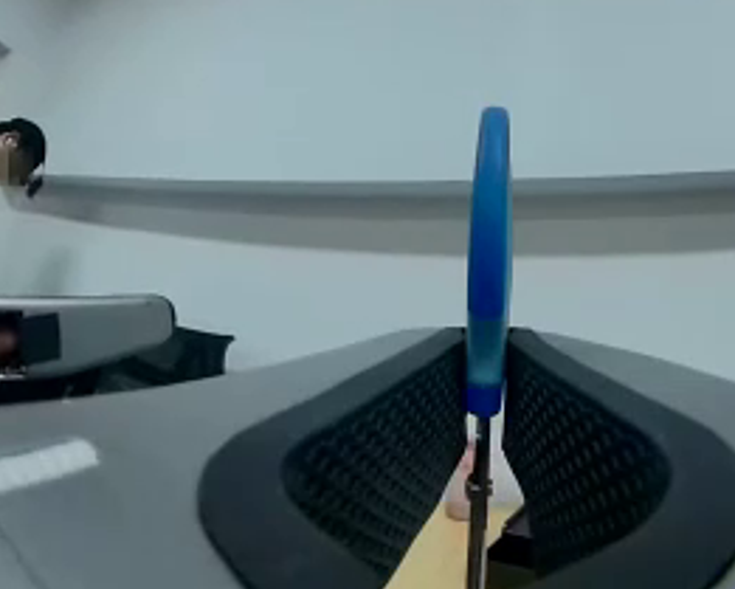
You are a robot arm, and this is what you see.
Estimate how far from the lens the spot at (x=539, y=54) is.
Close to 87.6 centimeters.
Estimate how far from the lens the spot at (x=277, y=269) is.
Close to 132.1 centimeters.
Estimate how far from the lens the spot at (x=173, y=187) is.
Close to 144.9 centimeters.
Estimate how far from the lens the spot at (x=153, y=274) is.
Close to 155.8 centimeters.
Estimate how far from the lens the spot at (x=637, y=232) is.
Close to 88.7 centimeters.
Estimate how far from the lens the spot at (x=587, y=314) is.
Close to 93.5 centimeters.
